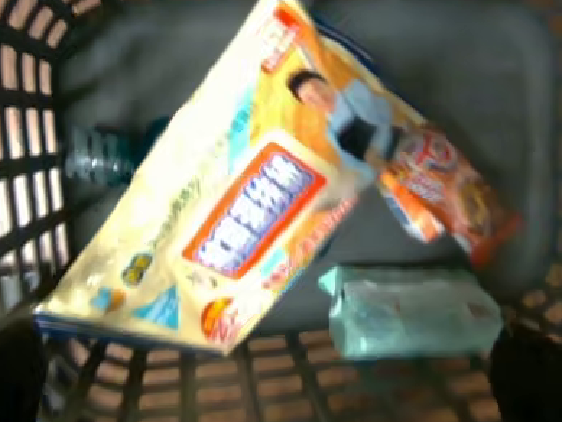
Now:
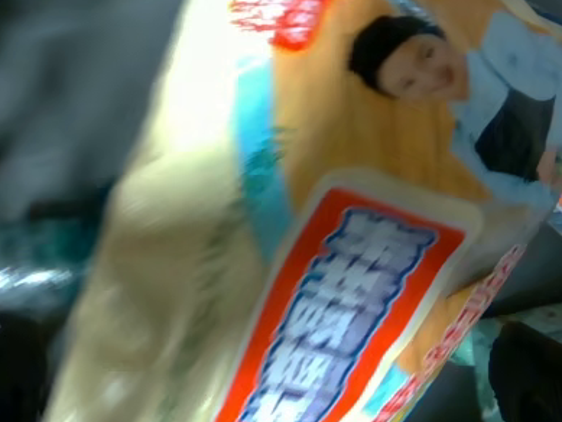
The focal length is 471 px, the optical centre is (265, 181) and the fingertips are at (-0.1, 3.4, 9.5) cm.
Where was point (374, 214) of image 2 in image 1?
[286, 158]
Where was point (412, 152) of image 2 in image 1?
[307, 131]
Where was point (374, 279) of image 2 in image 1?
[280, 194]
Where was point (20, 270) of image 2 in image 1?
[92, 155]
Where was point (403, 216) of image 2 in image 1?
[300, 162]
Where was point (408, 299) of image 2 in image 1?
[293, 210]
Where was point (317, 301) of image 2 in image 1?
[249, 199]
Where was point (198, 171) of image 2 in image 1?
[213, 113]
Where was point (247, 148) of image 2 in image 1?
[238, 108]
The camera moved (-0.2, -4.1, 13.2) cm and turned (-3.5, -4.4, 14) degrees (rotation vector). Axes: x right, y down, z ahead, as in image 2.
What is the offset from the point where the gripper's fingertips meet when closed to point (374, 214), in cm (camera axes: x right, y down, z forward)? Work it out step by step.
In image 1: (286, 158)
Lens distortion: small
Without the rotation = (286, 158) rotated by (3.5, 4.4, -14) degrees = (312, 120)
Parallax in y = 120 - 214 = -94 px
Pixels from centre = 120 - 181 = -61 px
Depth = (focal length · move down - pixels from centre · move ahead) / parallax = (471 · (-4.1) - (-61) · 13.2) / (-94) = (-1931.1 - (-805.2)) / (-94) = -1125.9 / (-94) = 12.0 cm
Right of the camera = (x - centre x) · depth / focal length = (374 - 265) · 12.0 / 471 = 2.8 cm
Down from the camera = (y - centre y) · depth / focal length = (214 - 181) · 12.0 / 471 = 0.8 cm
Offset = (right, down, depth) - fingertips = (2.8, 0.8, 12.0) - (-0.1, 3.4, 9.5) = (2.9, -2.6, 2.5) cm
Between the fingers? no
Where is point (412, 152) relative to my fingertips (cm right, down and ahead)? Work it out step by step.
In image 1: (307, 131)
Lens distortion: small
Without the rotation = (307, 131) rotated by (3.5, 4.4, -14) degrees = (327, 88)
Parallax in x = 327 - 412 = -85 px
Pixels from centre = 327 - 265 = 62 px
Depth = (focal length · move right - pixels from centre · move ahead) / parallax = (471 · (-0.2) - 62 · 13.2) / (-85) = (-94.2 - 818.4) / (-85) = -912.6 / (-85) = 10.7 cm
Right of the camera = (x - centre x) · depth / focal length = (412 - 265) · 10.7 / 471 = 3.3 cm
Down from the camera = (y - centre y) · depth / focal length = (152 - 181) · 10.7 / 471 = -0.7 cm
Offset = (right, down, depth) - fingertips = (3.3, -0.7, 10.7) - (-0.1, 3.4, 9.5) = (3.4, -4.1, 1.2) cm
Between the fingers? no
